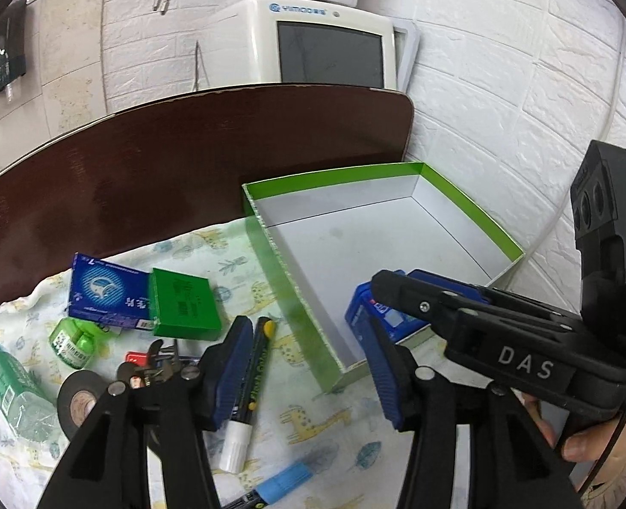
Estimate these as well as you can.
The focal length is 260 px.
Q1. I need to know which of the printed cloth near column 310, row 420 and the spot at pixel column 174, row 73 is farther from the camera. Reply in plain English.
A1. The spot at pixel column 174, row 73, by depth.

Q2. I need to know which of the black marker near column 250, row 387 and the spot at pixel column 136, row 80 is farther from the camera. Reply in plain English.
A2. The spot at pixel column 136, row 80, by depth.

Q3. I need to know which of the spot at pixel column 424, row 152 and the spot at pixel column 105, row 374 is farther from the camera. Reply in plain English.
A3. The spot at pixel column 424, row 152, by depth.

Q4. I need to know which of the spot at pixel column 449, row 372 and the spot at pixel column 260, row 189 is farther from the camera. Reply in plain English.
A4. The spot at pixel column 260, row 189, by depth.

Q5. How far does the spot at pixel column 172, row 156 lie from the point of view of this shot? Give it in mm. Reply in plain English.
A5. The depth is 204 mm.

